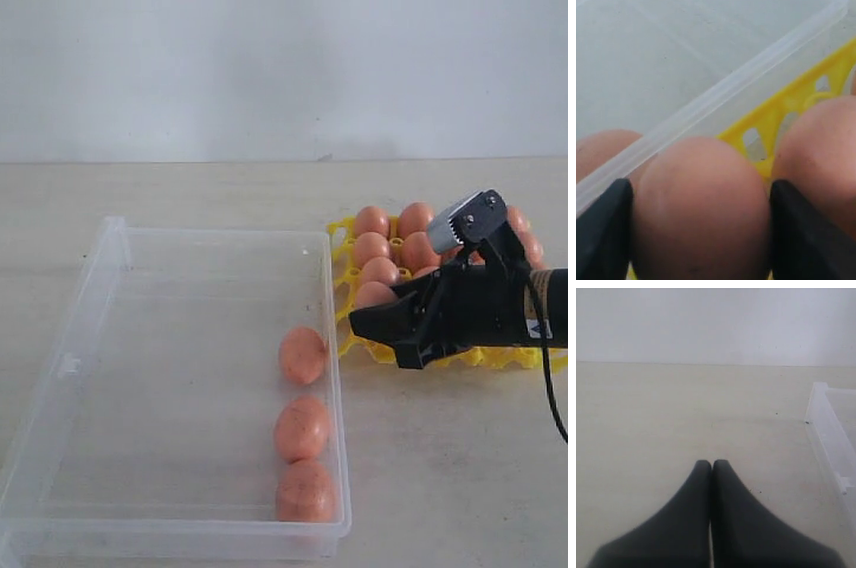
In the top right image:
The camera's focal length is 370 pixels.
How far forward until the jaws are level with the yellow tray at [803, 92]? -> About 0.065 m.
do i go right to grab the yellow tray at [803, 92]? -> Yes.
